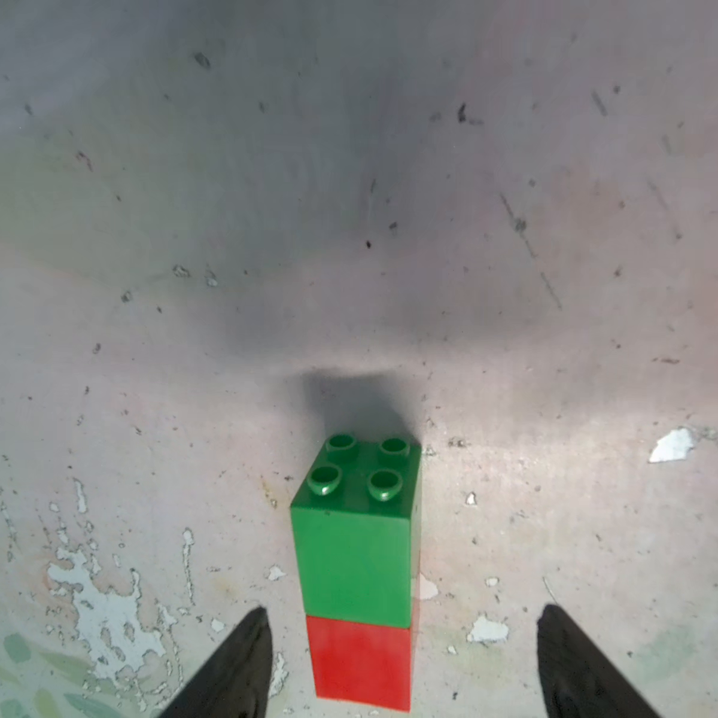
Prompt: Estimate the gripper-frame move that brings the fingertips to the green square lego brick at <352, 534>. Measure in inches.
Response: left by 0.5 inches / up by 0.5 inches / forward by 0.4 inches

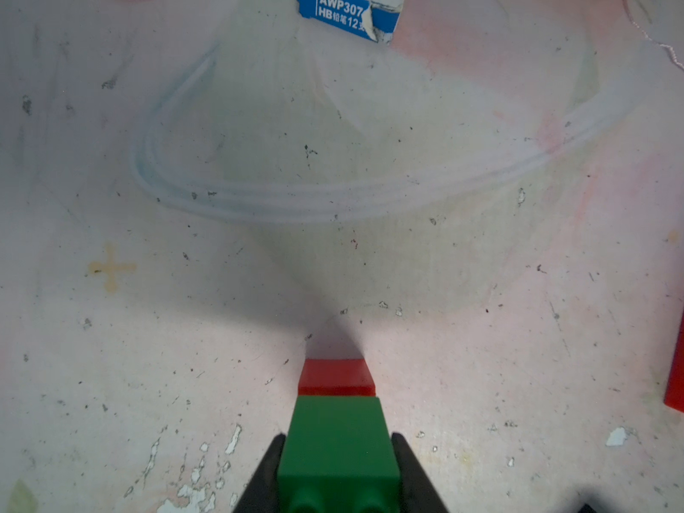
Prompt: Estimate the gripper-frame move that brings the fingertips to the green brick at <336, 434>. Measure in inches.
Response: left by 0.0 inches / up by 0.5 inches / back by 0.3 inches

